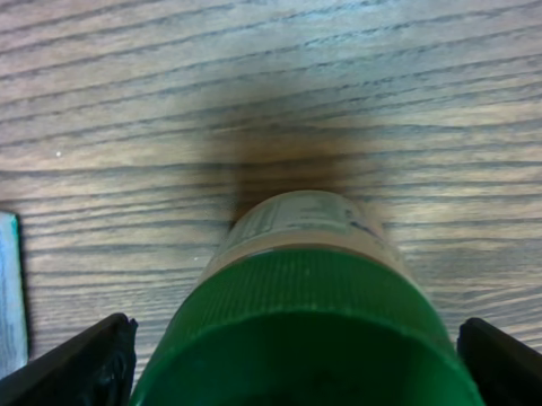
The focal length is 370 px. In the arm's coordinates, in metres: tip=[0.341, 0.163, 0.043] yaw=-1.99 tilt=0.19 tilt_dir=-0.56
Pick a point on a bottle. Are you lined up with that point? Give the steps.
Bottle: pixel (309, 305)
Spot straight below the gripper: (303, 260)
Offset right in the picture ~ 0.000 m
Offset up in the picture ~ 0.027 m, after correcting for the viewing angle (in raw pixels, the point is below the landing spot)
Picture right, in the arm's axes = (cos(yaw), sin(yaw)) = (cos(-1.99), sin(-1.99)) = (-0.407, -0.913)
Picture up, in the arm's axes = (-sin(yaw), cos(yaw)) = (0.913, -0.407)
Move = offset right * picture right + offset up * picture up = 0.000 * (-0.407, -0.913) + 0.027 * (0.913, -0.407) = (0.025, -0.011) m
New position = tip + move = (0.341, 0.163) + (0.025, -0.011) = (0.366, 0.152) m
Distance to move = sqrt(0.025**2 + (-0.011)**2) = 0.027 m
Lined up (within 0.02 m)? 0.027 >= 0.02, so no
